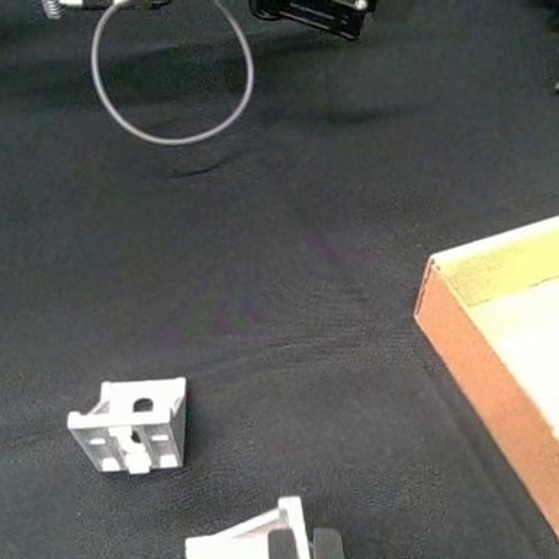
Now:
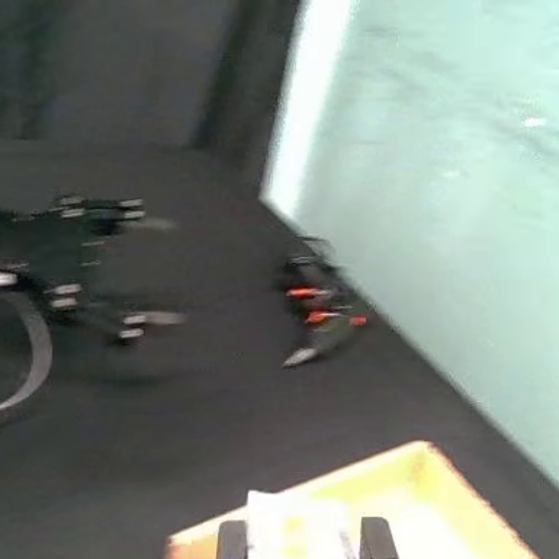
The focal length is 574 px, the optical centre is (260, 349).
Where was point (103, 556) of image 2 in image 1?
[339, 296]
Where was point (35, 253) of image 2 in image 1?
out of view
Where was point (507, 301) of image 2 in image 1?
out of view
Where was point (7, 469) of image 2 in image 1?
[224, 209]
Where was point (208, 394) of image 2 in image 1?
[450, 127]
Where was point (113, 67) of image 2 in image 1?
out of view
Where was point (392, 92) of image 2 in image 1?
out of view
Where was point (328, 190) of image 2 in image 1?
out of view
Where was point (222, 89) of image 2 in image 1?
out of view
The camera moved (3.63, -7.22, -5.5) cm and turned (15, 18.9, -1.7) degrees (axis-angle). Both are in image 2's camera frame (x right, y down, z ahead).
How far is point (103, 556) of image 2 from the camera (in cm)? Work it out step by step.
In image 1: (339, 296)
Lens distortion: small
With the camera's turn undone = (339, 296) rotated by (-15, -18.9, 1.7) degrees = (146, 449)
Parallax in y = 449 - 556 = -107 px
Pixels from centre = 449 - 349 = 100 px
Depth = (focal length * move down - pixels from centre * move ahead) / parallax = (574 * (-7.22) - 100 * (-5.5)) / (-107) = (-4144.28 - (-550)) / (-107) = -3594.28 / (-107) = 33.6 cm
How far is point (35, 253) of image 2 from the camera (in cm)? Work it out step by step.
In image 1: out of view, so can't triangulate
Depth ~ 33.6 cm
